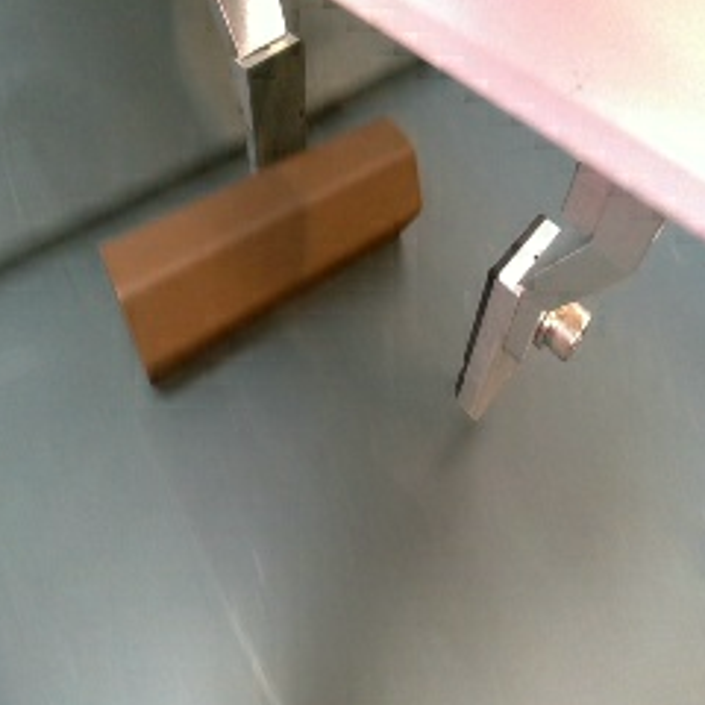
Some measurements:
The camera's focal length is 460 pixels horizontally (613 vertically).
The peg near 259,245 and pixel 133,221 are 2.5 in apart.
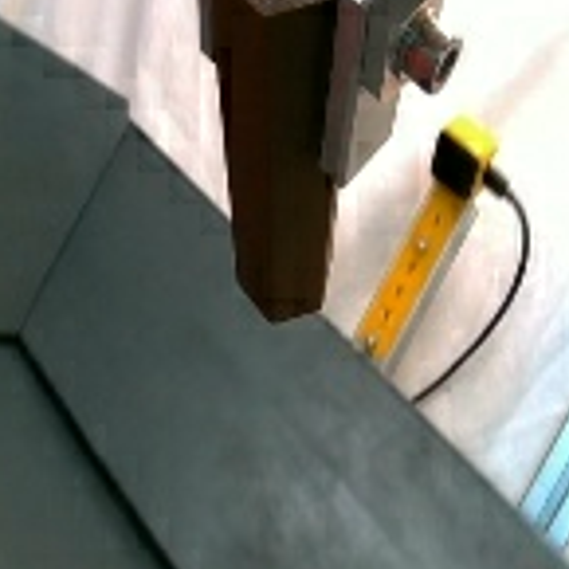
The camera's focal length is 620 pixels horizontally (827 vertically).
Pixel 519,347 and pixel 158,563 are 13.5 in apart.
